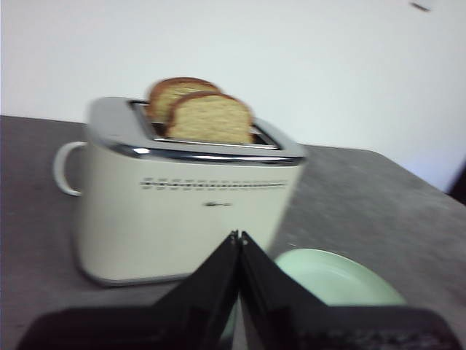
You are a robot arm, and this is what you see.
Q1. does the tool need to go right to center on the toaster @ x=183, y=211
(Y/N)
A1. N

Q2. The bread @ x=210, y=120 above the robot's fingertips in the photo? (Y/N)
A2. Y

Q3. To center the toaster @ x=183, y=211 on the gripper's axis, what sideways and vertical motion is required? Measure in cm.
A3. left by 5.7 cm, down by 8.3 cm

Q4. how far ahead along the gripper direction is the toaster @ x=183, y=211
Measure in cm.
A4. 19.2 cm

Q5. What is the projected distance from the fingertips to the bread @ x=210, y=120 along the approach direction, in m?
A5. 0.242 m

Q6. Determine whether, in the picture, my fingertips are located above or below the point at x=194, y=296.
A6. above

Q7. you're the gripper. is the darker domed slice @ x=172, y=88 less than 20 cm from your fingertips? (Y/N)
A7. N

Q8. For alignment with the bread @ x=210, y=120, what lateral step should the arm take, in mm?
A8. left by 30 mm

